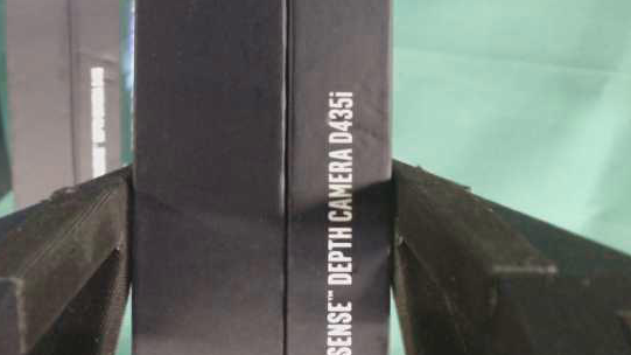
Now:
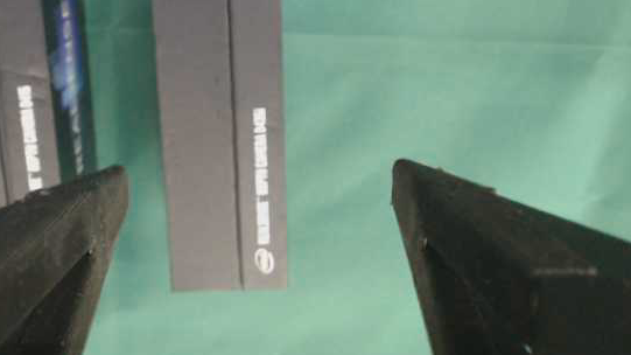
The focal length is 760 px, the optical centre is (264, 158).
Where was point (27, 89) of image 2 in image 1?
[99, 70]
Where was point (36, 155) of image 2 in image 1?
[102, 128]
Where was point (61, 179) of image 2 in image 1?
[120, 153]
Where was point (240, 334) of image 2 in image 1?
hidden
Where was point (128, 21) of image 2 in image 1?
hidden
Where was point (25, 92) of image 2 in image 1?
[97, 73]
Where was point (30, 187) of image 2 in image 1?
[94, 156]
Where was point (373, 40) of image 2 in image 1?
[403, 52]
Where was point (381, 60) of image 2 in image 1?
[409, 70]
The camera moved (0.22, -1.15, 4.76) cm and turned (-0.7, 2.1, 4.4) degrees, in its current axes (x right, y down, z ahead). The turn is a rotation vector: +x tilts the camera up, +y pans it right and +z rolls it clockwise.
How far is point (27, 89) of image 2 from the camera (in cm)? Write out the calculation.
Match in image 1: (99, 70)
Lens distortion: small
With the camera's turn undone = (99, 70) rotated by (0.7, -2.1, -4.4) degrees = (63, 74)
Disparity in x = 63 - 27 = 36 px
Pixels from centre = 63 - 264 = -201 px
Depth = (focal length * move right - pixels from centre * move ahead) / disparity = (760 * 0.22 - (-201) * 4.76) / 36 = (167.2 - (-956.76)) / 36 = 1123.96 / 36 = 31.2 cm
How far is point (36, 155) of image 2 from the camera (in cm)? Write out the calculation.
Match in image 1: (102, 128)
Lens distortion: small
With the camera's turn undone = (102, 128) rotated by (0.7, -2.1, -4.4) degrees = (70, 132)
Disparity in x = 70 - 36 = 34 px
Pixels from centre = 70 - 264 = -194 px
Depth = (focal length * move right - pixels from centre * move ahead) / disparity = (760 * 0.22 - (-194) * 4.76) / 34 = (167.2 - (-923.44)) / 34 = 1090.64 / 34 = 32.1 cm
